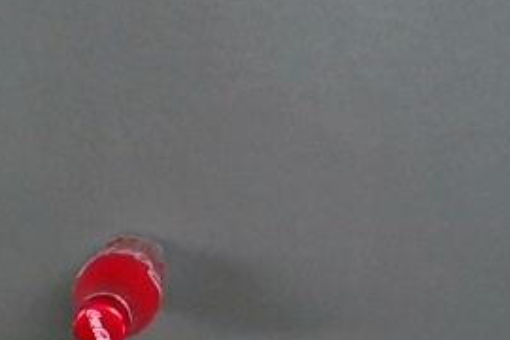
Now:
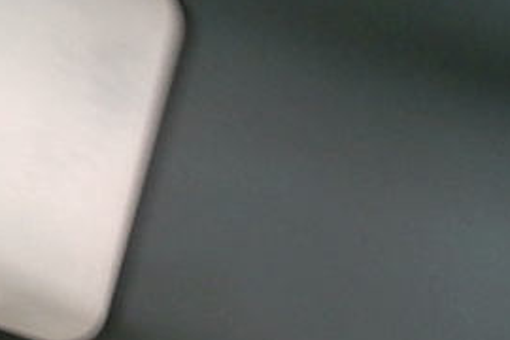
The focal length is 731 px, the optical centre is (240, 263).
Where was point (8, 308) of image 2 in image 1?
out of view
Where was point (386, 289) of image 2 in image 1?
[111, 19]
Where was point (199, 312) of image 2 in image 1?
out of view
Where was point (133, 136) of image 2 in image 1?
out of view
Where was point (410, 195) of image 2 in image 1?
out of view
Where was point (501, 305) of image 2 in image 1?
out of view
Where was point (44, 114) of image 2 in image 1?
out of view
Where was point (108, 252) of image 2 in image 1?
out of view
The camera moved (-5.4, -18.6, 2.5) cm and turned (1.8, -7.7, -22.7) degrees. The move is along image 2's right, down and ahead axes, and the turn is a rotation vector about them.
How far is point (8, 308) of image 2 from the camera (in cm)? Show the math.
Same point in image 1: out of view, so can't triangulate
Depth ≈ 54.5 cm
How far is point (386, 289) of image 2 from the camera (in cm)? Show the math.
Same point in image 1: (111, 19)
Lens distortion: small
With the camera's turn undone = (111, 19) rotated by (-1.8, 7.7, 22.7) degrees = (306, 34)
Disparity in y = 34 − 289 = -255 px
Pixels from centre = 34 − 263 = -229 px
Depth = (focal length × move down − pixels from centre × move ahead) / disparity = (731 × (-18.6) − (-229) × 2.5) / (-255) = (-13596.6 − (-572.5)) / (-255) = -13024.1 / (-255) = 51.1 cm
